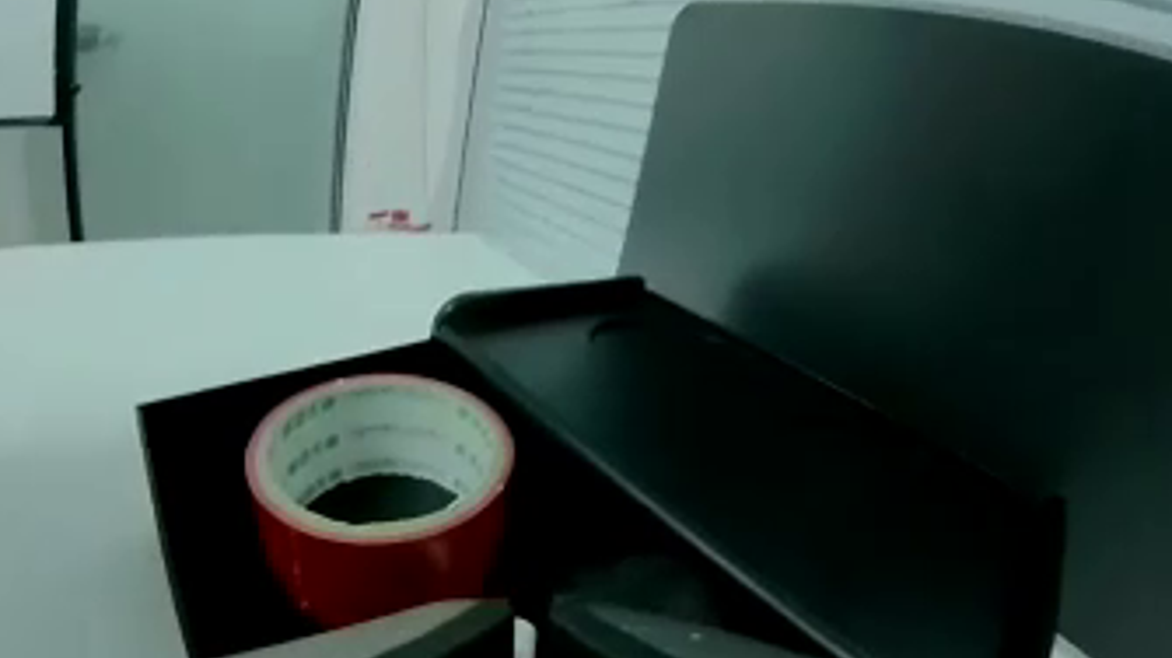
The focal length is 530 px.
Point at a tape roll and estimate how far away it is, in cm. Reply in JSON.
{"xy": [379, 477], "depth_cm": 21.8}
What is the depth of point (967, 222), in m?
0.193
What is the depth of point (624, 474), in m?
0.159
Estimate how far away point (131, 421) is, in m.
0.233
